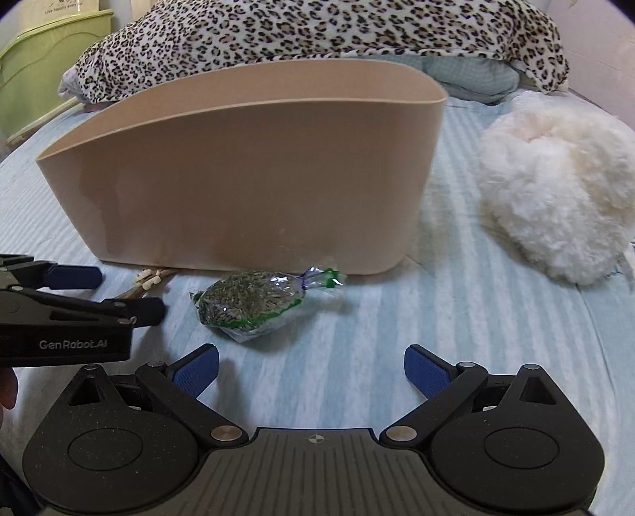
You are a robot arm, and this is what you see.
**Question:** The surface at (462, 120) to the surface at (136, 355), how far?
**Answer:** Estimated: 56 cm.

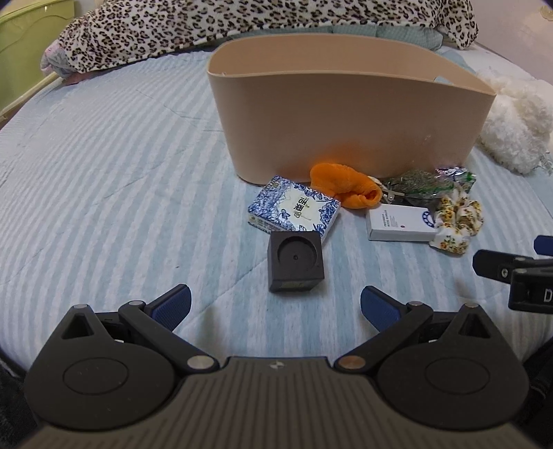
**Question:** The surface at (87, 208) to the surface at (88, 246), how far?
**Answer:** Estimated: 6 cm.

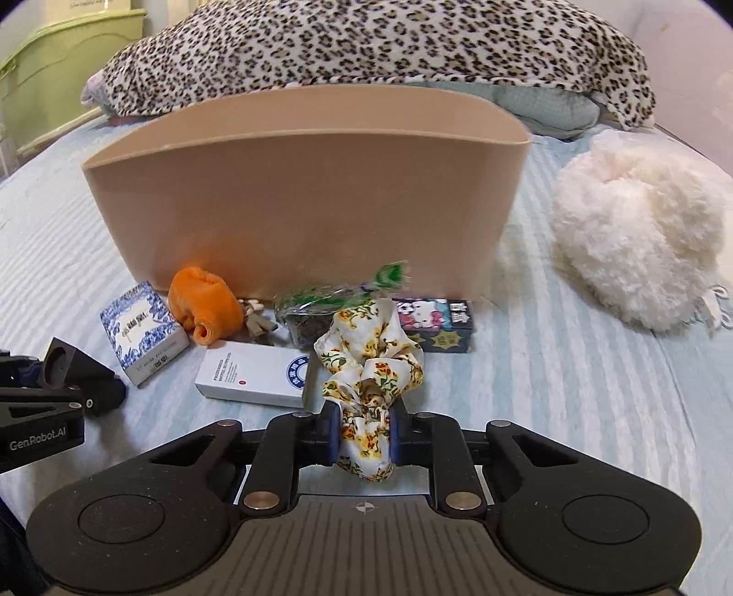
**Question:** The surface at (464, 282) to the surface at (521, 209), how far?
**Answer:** Estimated: 20 cm.

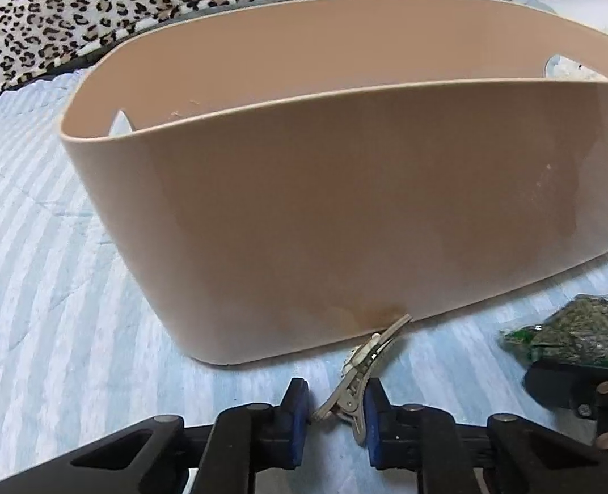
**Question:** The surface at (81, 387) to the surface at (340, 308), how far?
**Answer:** Estimated: 12 cm.

